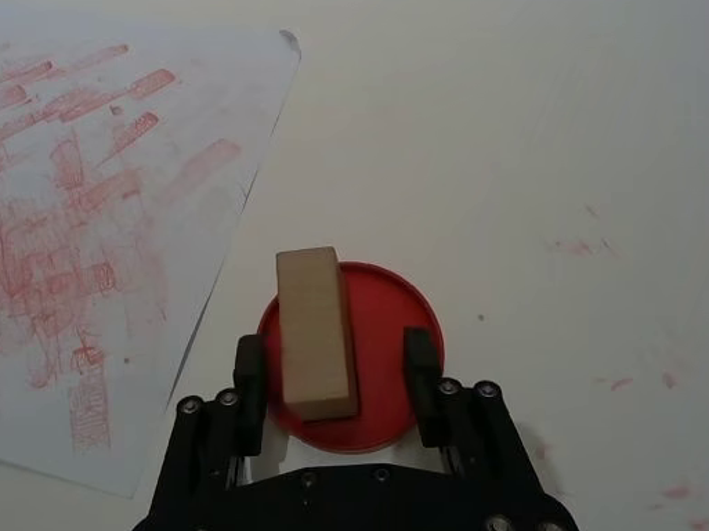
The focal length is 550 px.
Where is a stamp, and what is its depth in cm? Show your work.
Pixel: (317, 331)
Edge pixels: (307, 249), (322, 419)
Span in pixels = √((322 − 307)² + (419 − 249)²) = 171 px
Physical span ≈ 4.9 cm
Depth = focal length × physical span / span in pixels = 550 × 4.9 / 171 = 15.8 cm
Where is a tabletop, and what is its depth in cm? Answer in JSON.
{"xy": [600, 248], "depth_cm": 20.3}
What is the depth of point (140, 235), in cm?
21.2
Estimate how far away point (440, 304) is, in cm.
19.4
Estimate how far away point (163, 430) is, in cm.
17.5
